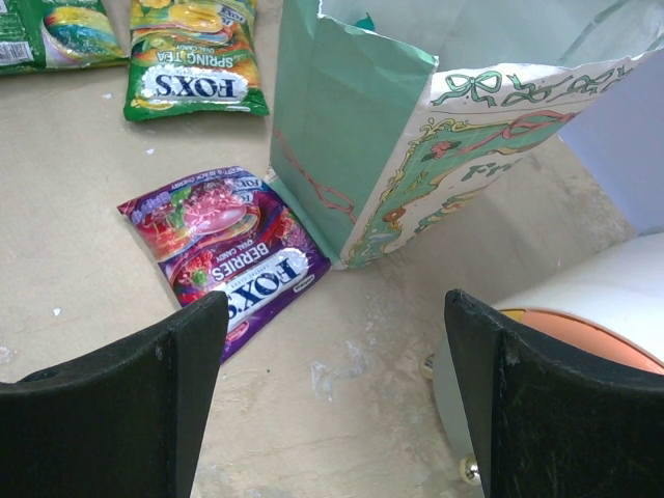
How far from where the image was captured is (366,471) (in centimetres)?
35.3

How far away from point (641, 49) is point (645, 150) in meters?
0.32

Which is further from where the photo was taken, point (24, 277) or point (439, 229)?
point (439, 229)

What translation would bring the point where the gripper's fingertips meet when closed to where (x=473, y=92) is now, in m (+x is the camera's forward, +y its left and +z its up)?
(0.039, -0.064, 0.091)

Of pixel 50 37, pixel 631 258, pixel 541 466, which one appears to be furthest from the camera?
pixel 50 37

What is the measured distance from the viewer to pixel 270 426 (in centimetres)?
34.3

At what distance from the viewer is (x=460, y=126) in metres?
0.21

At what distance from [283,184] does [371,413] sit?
23.0 cm

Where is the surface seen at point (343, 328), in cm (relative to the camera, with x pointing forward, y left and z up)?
(38.7, -0.5, -7.0)

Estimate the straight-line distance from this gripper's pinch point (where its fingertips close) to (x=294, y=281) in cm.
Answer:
21.3

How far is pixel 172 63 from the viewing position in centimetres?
39.2

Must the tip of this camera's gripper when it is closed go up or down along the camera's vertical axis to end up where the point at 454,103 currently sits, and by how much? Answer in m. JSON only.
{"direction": "up", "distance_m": 0.087}

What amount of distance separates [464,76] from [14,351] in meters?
0.37

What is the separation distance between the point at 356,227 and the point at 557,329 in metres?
0.15

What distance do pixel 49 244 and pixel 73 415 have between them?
34.5 centimetres

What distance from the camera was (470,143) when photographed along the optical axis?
0.23 metres

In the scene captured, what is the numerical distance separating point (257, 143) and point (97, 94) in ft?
0.52

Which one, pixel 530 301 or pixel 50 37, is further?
pixel 50 37

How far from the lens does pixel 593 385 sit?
0.209 feet

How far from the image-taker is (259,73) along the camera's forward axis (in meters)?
0.45

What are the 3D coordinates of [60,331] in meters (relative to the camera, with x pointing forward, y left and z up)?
(0.323, 0.223, -0.062)

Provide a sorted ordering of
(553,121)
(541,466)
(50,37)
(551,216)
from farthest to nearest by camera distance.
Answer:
1. (551,216)
2. (50,37)
3. (553,121)
4. (541,466)

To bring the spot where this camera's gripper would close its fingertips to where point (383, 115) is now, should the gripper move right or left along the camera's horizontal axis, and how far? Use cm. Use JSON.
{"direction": "right", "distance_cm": 2.3}

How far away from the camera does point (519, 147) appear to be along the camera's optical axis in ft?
0.88

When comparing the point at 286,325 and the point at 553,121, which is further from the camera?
the point at 286,325

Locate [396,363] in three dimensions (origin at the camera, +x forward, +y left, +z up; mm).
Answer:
(390, -55, -105)

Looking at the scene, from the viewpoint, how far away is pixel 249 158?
41.4 centimetres
